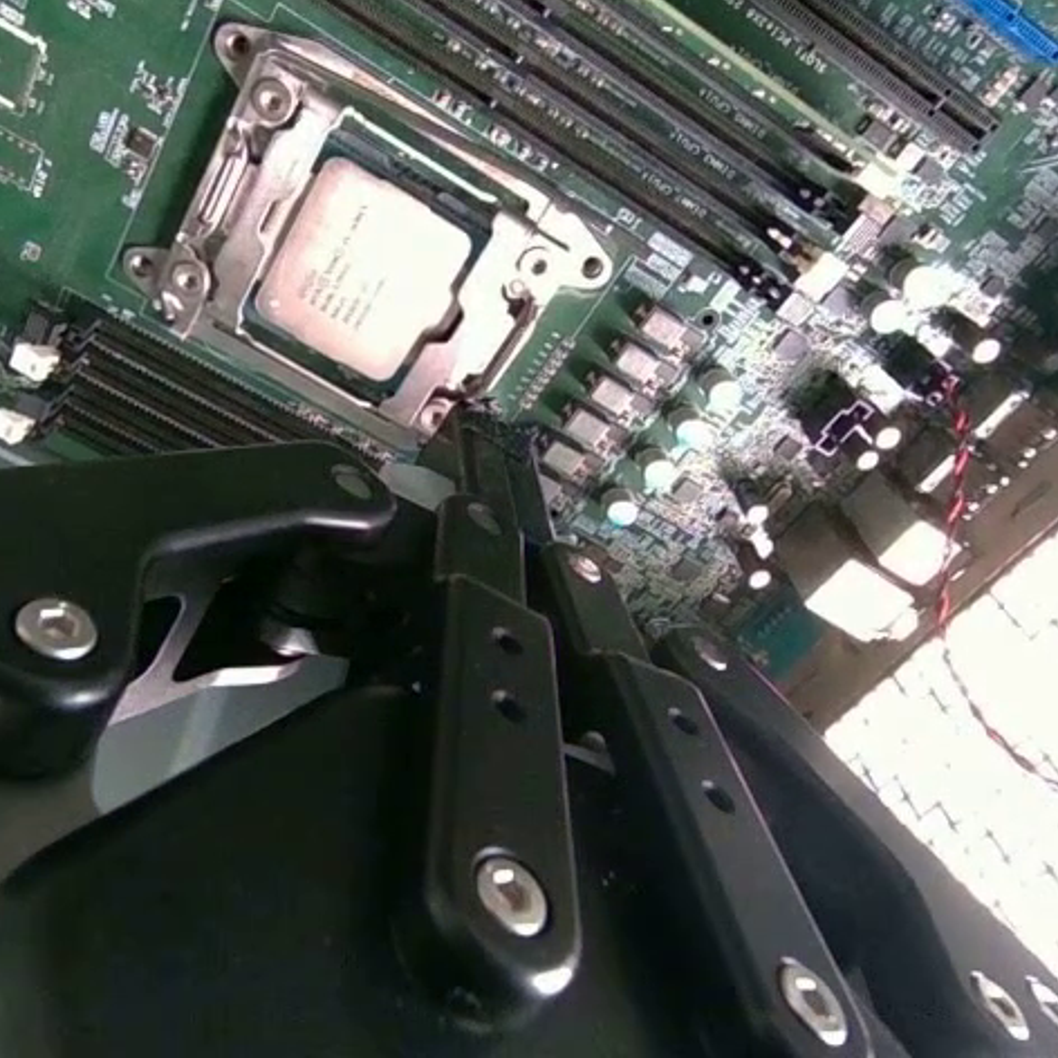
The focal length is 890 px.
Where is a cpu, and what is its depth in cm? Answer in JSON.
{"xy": [366, 265], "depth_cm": 20.7}
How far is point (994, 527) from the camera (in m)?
0.22
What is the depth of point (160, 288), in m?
0.22
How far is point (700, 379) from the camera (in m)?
0.23
